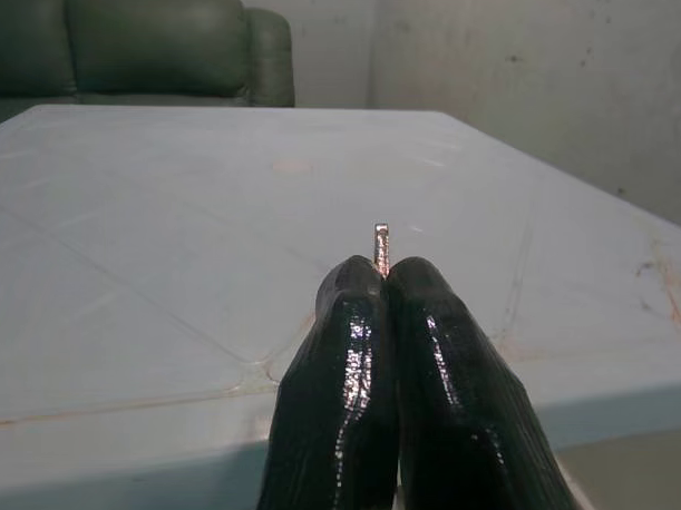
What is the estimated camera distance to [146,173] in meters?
0.50

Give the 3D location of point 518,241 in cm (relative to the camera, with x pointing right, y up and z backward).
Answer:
(15.9, 1.2, -40.2)

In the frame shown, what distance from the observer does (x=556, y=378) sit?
0.24 metres

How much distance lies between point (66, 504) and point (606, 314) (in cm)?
32.2

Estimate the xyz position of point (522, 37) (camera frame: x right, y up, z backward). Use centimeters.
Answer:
(38.9, 46.7, -95.8)

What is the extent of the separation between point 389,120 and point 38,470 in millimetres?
767

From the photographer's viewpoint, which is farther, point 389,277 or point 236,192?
point 236,192

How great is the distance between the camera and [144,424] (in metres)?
0.20

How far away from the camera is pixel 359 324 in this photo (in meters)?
0.07

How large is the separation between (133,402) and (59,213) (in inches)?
9.85

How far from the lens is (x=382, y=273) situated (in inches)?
3.99

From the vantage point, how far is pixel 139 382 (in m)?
0.22

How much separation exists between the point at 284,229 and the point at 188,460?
224 millimetres

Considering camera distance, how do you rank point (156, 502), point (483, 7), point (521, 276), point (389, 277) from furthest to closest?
point (483, 7) → point (521, 276) → point (156, 502) → point (389, 277)

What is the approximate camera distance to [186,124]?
0.84m

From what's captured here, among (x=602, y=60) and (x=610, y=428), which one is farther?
(x=602, y=60)

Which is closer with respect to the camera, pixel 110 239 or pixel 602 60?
pixel 110 239

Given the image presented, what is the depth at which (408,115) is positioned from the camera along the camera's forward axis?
890 millimetres

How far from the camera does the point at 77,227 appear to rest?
36.6 cm

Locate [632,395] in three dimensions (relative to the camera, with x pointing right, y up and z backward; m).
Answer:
(0.162, -0.078, -0.249)

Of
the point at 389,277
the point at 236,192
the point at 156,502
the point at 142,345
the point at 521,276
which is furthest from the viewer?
the point at 236,192

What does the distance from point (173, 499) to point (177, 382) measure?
5.2cm

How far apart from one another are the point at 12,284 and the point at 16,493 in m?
0.15
